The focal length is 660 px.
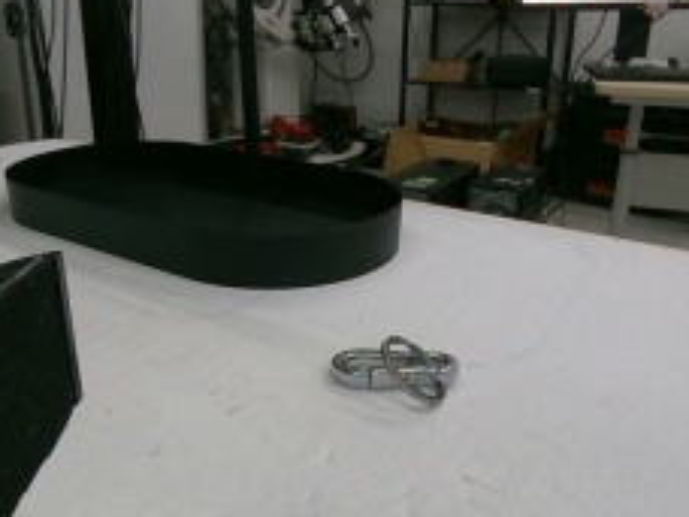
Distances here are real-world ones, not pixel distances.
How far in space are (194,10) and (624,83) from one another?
1998 millimetres

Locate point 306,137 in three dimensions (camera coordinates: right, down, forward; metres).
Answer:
(-0.188, -0.592, 3.205)

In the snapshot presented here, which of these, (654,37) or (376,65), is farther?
(376,65)

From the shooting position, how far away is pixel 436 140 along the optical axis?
273.3cm

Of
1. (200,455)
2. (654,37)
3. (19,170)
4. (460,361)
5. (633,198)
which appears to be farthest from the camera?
(654,37)

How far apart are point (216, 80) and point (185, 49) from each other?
0.861 feet

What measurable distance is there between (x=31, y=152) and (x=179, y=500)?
0.56 metres

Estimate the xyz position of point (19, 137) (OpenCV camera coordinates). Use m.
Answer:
(-1.150, -0.428, 2.259)

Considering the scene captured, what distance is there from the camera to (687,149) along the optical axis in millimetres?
2585

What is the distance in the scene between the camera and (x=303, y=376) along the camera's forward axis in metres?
0.26

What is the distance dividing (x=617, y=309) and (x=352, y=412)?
16.1 cm

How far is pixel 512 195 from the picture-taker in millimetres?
1799

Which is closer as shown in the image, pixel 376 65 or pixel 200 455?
pixel 200 455

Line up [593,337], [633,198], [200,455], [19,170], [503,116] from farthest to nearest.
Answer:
[503,116], [633,198], [19,170], [593,337], [200,455]

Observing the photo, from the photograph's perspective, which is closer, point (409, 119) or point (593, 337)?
point (593, 337)

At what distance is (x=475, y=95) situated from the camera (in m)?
3.36

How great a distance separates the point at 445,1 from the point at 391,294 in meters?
2.98

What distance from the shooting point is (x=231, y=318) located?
12.19 inches

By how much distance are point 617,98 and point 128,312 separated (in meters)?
1.28

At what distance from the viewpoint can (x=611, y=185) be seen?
285.6 centimetres

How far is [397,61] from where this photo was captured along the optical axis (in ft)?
11.48

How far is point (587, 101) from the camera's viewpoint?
279.5cm

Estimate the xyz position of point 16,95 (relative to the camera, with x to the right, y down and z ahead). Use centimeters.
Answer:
(-113.3, -56.4, 220.2)
